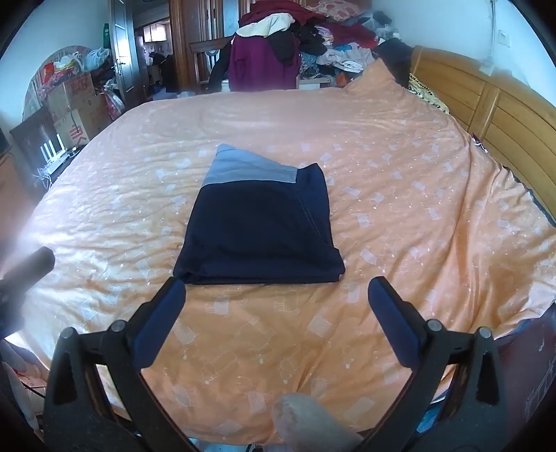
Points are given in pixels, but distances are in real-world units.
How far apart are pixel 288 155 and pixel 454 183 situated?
481 mm

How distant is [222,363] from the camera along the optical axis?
0.224m

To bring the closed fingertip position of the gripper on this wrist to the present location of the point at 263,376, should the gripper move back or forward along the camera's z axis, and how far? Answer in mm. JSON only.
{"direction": "forward", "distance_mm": 86}

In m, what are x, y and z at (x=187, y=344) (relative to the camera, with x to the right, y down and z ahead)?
(-0.118, 0.164, 0.237)

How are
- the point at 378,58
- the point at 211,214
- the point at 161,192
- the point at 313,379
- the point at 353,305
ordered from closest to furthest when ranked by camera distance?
the point at 313,379 → the point at 353,305 → the point at 211,214 → the point at 161,192 → the point at 378,58

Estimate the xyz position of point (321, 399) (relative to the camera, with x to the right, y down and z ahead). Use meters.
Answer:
(0.056, 0.218, 0.192)

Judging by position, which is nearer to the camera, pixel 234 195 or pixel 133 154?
pixel 234 195

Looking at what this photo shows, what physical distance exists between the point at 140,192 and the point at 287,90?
1.022 meters

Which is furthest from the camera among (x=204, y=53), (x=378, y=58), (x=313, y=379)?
(x=204, y=53)

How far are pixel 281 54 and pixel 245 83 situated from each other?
343 mm

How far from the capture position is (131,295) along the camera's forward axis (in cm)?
28.0

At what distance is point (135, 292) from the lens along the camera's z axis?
0.284 meters

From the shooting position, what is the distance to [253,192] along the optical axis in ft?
1.282

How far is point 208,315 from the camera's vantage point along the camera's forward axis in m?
0.269

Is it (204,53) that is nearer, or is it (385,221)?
(385,221)

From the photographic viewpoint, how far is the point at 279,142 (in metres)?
0.599

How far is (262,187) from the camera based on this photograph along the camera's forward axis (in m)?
0.400

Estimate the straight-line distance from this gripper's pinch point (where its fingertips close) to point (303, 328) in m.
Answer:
0.173

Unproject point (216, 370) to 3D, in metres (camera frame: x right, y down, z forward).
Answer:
(-0.074, 0.188, 0.216)

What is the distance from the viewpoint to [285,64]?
1.226 m

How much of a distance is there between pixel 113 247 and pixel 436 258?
637mm

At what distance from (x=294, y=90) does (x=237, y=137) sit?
0.720 meters

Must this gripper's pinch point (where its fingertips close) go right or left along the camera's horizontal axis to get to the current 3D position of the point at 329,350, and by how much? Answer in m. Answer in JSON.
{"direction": "right", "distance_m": 0.069}

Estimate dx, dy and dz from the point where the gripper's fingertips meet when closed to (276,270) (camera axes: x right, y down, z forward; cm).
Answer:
(0.0, 3.4, 17.9)

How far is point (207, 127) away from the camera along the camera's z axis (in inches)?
27.75

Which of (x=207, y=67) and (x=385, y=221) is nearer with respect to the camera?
(x=385, y=221)

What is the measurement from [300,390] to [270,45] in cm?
167.8
